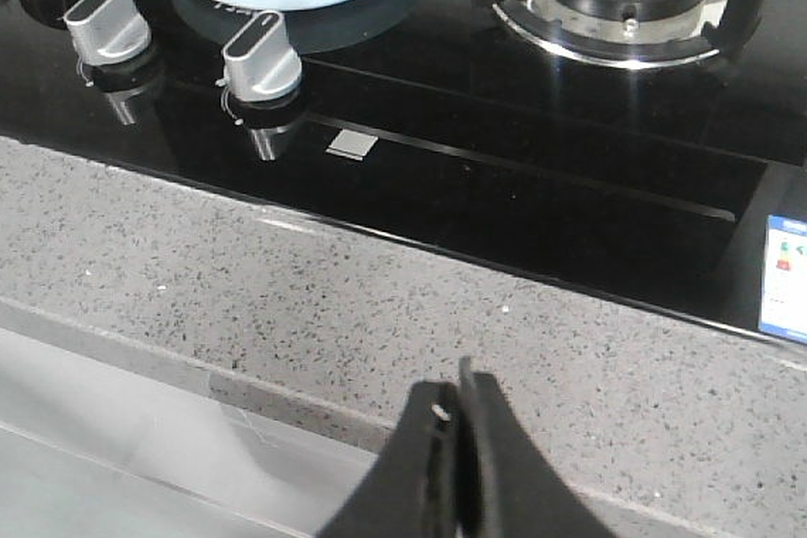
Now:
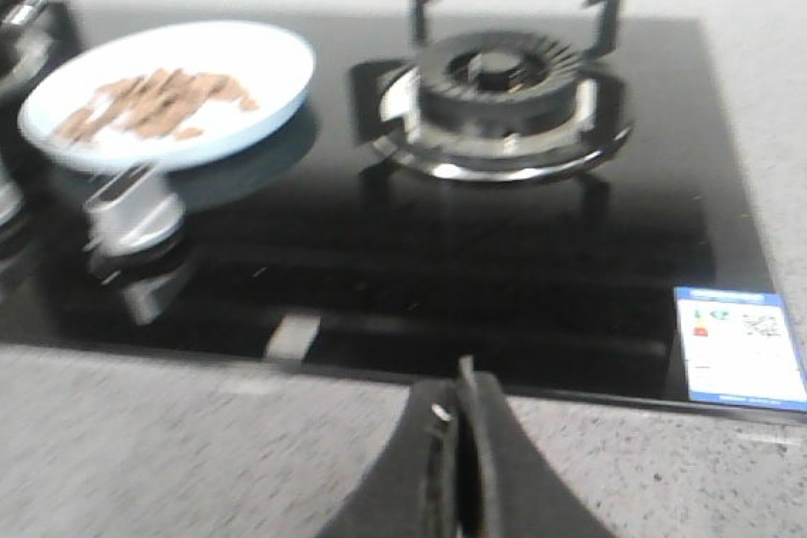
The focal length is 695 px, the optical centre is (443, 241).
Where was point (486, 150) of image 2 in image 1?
[603, 32]
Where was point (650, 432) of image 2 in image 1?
[715, 351]
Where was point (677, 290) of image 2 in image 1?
[770, 219]
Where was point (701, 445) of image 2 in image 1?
[758, 370]
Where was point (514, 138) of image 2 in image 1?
[634, 22]
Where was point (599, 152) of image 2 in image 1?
[720, 50]
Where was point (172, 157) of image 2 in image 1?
[289, 2]
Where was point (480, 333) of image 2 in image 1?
[574, 232]
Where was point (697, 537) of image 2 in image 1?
[737, 448]
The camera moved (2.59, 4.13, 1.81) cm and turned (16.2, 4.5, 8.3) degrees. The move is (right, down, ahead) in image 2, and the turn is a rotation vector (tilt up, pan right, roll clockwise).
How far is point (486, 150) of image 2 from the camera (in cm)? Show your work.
Match in image 1: (603, 32)
Lens distortion: small
With the camera's turn undone = (603, 32) rotated by (-16.2, -4.5, -8.3) degrees = (524, 220)
Parallax in y = 220 - 150 = 70 px
Pixels from centre = 220 - 241 = -21 px
Depth = (focal length * move down - pixels from centre * move ahead) / parallax = (695 * 4.13 - (-21) * 1.81) / 70 = (2870.35 - (-38.01)) / 70 = 2908.36 / 70 = 41.5 cm
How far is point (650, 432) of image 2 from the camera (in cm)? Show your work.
Match in image 1: (715, 351)
Lens distortion: small
With the camera's turn undone = (715, 351) rotated by (-16.2, -4.5, -8.3) degrees = (701, 520)
Parallax in y = 520 - 432 = 88 px
Pixels from centre = 520 - 241 = 279 px
Depth = (focal length * move down - pixels from centre * move ahead) / parallax = (695 * 4.13 - 279 * 1.81) / 88 = (2870.35 - 504.99) / 88 = 2365.36 / 88 = 26.9 cm
